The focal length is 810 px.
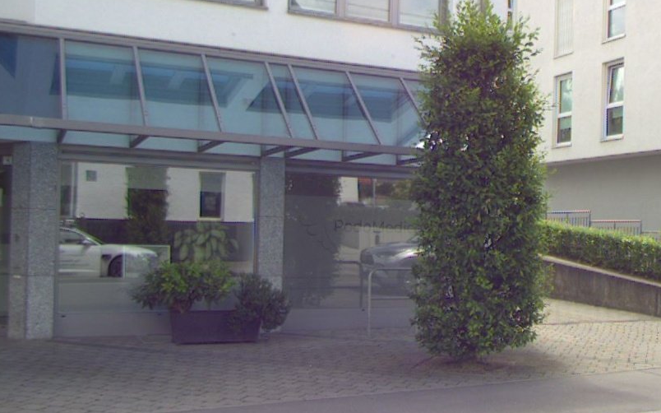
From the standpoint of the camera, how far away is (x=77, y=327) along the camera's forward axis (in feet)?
35.8

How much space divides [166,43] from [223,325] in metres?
3.73

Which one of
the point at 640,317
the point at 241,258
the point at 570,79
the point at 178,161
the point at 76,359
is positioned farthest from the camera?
the point at 570,79

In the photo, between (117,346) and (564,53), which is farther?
(564,53)

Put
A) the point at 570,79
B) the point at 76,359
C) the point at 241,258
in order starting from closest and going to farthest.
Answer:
the point at 76,359 → the point at 241,258 → the point at 570,79

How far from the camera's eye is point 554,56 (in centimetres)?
2599

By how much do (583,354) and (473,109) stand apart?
125 inches

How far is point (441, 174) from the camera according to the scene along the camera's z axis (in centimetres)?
885

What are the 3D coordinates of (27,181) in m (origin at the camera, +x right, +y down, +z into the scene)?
(-3.76, -0.30, 10.60)

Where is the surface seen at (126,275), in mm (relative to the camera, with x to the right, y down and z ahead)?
(-2733, 893, 11271)

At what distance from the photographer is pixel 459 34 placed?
9425 mm

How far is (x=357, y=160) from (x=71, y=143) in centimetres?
402

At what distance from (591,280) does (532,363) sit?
8.16 meters

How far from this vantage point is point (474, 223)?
8.83 m

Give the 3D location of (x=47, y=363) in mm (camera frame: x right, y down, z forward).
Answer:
(-2896, 1561, 8677)

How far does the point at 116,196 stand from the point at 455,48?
1629cm

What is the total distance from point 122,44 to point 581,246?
1303 centimetres

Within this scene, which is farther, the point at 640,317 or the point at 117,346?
the point at 640,317

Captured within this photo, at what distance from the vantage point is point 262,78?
11.9 meters

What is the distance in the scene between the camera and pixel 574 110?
24.9m

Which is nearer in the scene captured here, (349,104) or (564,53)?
(349,104)

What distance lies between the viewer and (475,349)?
351 inches

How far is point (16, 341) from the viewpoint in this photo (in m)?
9.87
